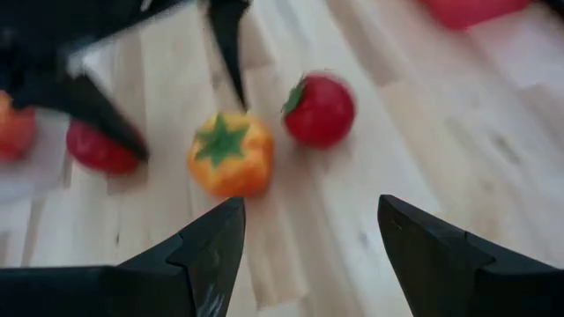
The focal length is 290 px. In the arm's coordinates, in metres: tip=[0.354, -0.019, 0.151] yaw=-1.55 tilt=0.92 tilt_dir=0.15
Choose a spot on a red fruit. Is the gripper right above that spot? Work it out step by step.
Red fruit: at (320, 111)
Spot straight below the gripper: (329, 279)
Offset right in the image ~ 0.004 m
Offset up in the image ~ 0.123 m
Image right, in the arm's axes = (cos(yaw), sin(yaw)) = (cos(-1.55), sin(-1.55)) = (0.021, -1.000)
Image up, in the arm's axes = (-sin(yaw), cos(yaw)) = (1.000, 0.021)
Move = offset right * image right + offset up * image up = 0.004 * (0.021, -1.000) + 0.123 * (1.000, 0.021) = (0.123, -0.001) m
Goal = tip + move = (0.354, -0.019) + (0.123, -0.001) = (0.477, -0.020) m
Distance to move = sqrt(0.123**2 + (-0.001)**2) = 0.123 m
Lined up (within 0.02 m)? 0.123 >= 0.02, so no
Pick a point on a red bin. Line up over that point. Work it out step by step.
Red bin: at (459, 13)
Spot straight below the gripper: (329, 279)
Offset right in the image ~ 0.168 m
Offset up in the image ~ 0.269 m
Image right, in the arm's axes = (cos(yaw), sin(yaw)) = (cos(-1.55), sin(-1.55)) = (0.021, -1.000)
Image up, in the arm's axes = (-sin(yaw), cos(yaw)) = (1.000, 0.021)
Move = offset right * image right + offset up * image up = 0.168 * (0.021, -1.000) + 0.269 * (1.000, 0.021) = (0.273, -0.162) m
Goal = tip + move = (0.354, -0.019) + (0.273, -0.162) = (0.627, -0.181) m
Distance to move = sqrt(0.273**2 + (-0.162)**2) = 0.317 m
Lined up already (within 0.02 m)? 0.317 >= 0.02, so no
